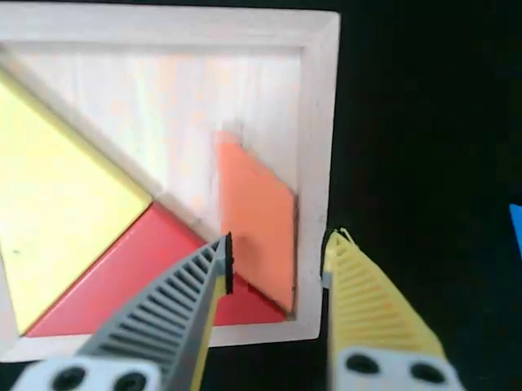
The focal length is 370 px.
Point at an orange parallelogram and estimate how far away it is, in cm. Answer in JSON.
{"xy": [257, 221], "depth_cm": 13.1}
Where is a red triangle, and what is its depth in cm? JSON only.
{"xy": [139, 276], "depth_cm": 13.1}
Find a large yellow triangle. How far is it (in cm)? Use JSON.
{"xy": [58, 195], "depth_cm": 12.2}
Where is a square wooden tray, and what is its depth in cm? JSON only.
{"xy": [320, 123], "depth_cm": 12.3}
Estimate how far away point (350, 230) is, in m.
0.139
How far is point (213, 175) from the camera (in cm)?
12.6
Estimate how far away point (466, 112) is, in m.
0.130
